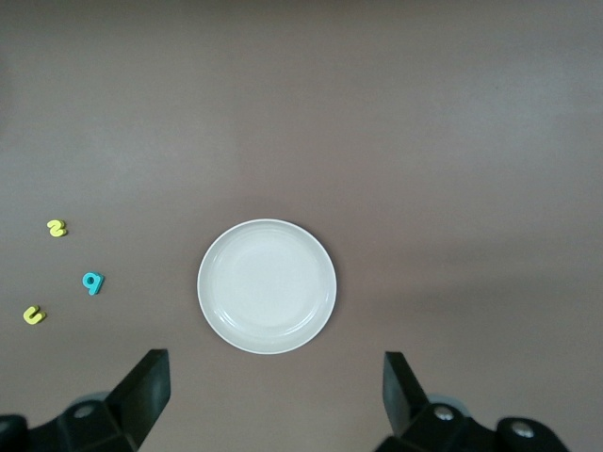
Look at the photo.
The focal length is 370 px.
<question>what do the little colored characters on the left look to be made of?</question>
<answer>probably plastic or foam</answer>
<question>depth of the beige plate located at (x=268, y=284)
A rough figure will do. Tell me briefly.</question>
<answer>540 mm from the camera.</answer>
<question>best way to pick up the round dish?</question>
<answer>grip it gently by the rim</answer>
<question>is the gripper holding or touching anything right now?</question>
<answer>no, nothing</answer>
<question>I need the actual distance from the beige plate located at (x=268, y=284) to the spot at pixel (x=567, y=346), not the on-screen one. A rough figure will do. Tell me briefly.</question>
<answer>roughly 463 mm</answer>
